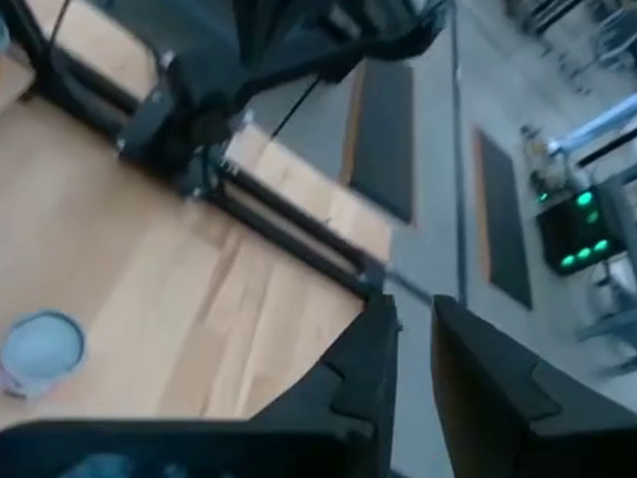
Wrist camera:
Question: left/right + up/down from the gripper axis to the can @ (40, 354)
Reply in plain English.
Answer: The gripper should go 0.281 metres left and 0.186 metres down.

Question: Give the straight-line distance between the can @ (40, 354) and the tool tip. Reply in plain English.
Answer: 0.425 metres in a straight line.

